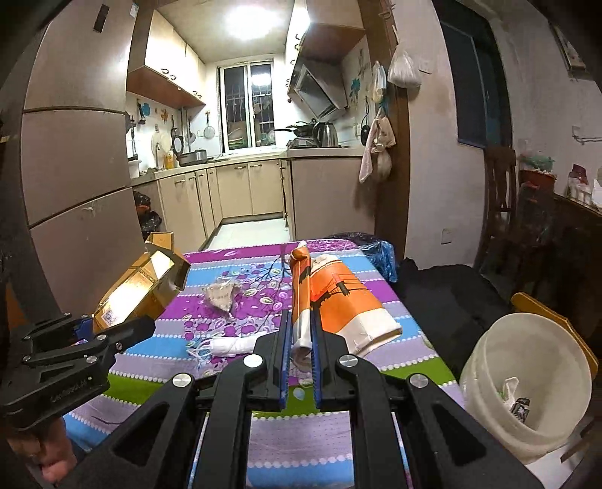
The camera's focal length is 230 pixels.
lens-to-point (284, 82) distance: 8.2 ft
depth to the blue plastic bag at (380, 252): 3.3 ft
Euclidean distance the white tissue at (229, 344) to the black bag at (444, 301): 2.9 ft
